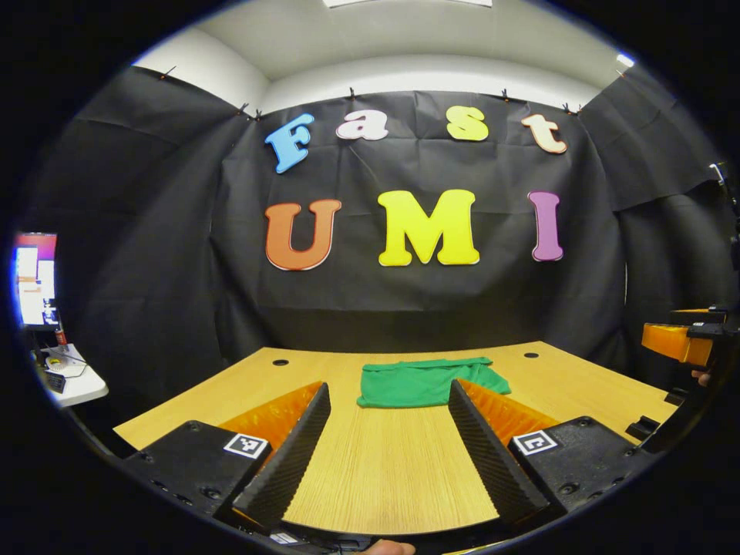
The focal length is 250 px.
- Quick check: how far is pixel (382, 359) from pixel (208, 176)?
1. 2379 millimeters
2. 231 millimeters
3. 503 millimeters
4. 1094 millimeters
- 4
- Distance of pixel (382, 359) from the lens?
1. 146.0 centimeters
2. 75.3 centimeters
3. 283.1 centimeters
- 2
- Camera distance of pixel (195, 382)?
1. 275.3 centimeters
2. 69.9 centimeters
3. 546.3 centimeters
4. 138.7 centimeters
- 2
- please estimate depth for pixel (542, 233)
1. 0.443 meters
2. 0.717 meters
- 2
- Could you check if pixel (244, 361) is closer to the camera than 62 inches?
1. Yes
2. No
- 1
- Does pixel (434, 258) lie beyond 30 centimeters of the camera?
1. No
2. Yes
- 2
